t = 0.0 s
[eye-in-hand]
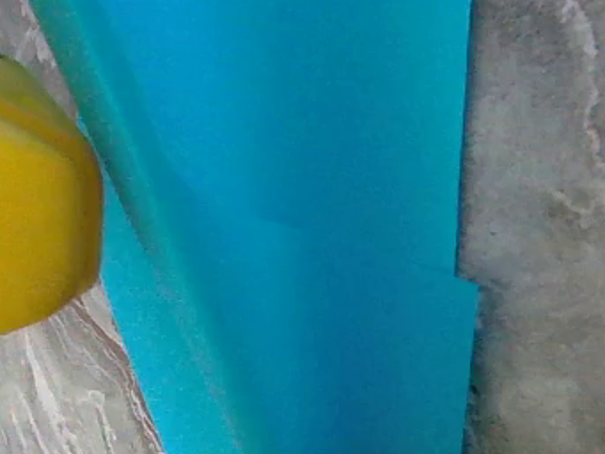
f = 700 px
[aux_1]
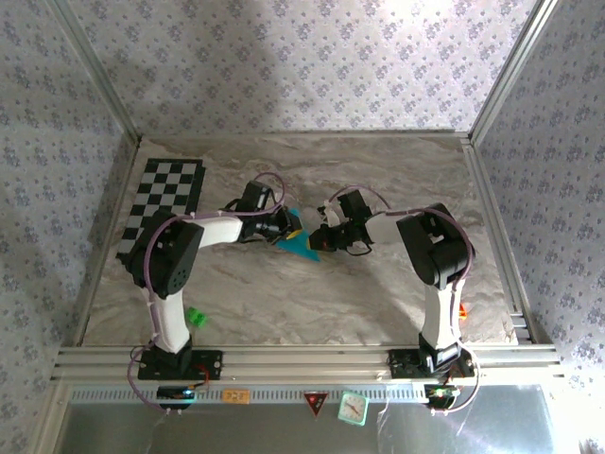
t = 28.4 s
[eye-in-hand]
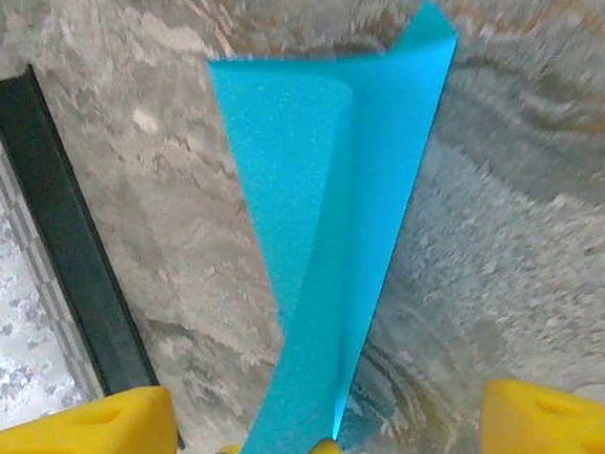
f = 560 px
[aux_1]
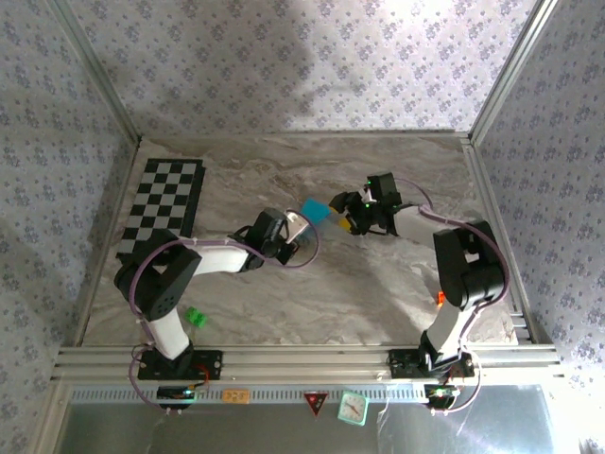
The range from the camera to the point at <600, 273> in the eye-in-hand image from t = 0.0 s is 6.8 centimeters.
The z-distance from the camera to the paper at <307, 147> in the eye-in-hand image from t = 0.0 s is 7.9 centimeters.
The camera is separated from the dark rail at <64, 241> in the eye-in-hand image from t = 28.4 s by 46.8 centimeters.
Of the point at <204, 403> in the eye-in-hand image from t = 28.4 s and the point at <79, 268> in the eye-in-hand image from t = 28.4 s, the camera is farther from the point at <79, 268> in the eye-in-hand image from t = 28.4 s.
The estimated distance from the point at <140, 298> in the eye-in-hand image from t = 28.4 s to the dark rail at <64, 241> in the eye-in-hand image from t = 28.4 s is 8.6 centimeters.
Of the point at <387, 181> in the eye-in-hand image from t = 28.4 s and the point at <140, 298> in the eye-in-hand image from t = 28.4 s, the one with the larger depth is the point at <140, 298> in the eye-in-hand image from t = 28.4 s.
